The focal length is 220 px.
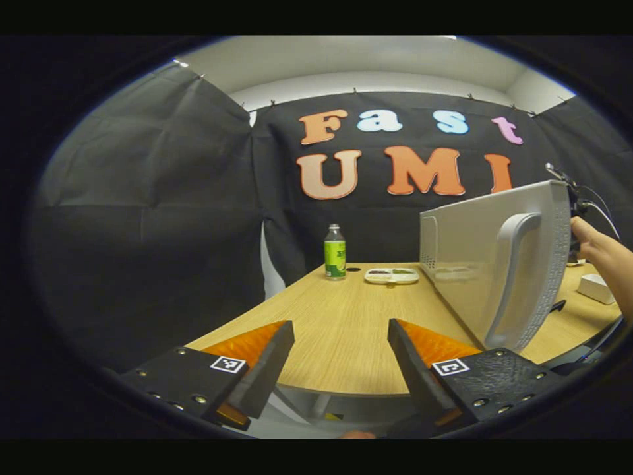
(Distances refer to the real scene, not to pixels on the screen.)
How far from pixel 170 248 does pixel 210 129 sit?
64.7cm

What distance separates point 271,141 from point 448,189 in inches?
39.90

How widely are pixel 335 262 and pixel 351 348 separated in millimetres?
386

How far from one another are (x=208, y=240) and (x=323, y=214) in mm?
552

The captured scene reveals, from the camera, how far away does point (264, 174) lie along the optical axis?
44.35 inches

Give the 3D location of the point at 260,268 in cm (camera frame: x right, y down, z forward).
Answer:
(-32.2, 19.5, 115.3)

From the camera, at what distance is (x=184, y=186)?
682 mm

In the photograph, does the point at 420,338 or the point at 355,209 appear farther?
the point at 355,209

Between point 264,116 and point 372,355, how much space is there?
1.452m

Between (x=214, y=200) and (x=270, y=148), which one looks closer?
(x=214, y=200)

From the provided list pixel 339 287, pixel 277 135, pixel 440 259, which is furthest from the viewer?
pixel 277 135

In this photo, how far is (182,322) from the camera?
60.6 cm

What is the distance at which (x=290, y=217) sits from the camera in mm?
1118

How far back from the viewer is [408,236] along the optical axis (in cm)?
89.2

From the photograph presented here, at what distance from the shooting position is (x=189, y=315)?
64.7 cm

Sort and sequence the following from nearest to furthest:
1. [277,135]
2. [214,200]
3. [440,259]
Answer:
[440,259]
[214,200]
[277,135]

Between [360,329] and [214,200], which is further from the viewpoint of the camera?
[214,200]

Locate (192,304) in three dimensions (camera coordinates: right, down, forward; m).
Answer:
(-0.482, 0.284, 0.673)

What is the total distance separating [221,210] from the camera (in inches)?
34.90

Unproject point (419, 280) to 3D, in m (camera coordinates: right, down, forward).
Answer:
(0.312, 0.150, 0.575)

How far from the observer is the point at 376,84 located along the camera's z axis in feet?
3.224

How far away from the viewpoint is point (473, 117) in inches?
28.39

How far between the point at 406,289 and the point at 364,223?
19.79 inches
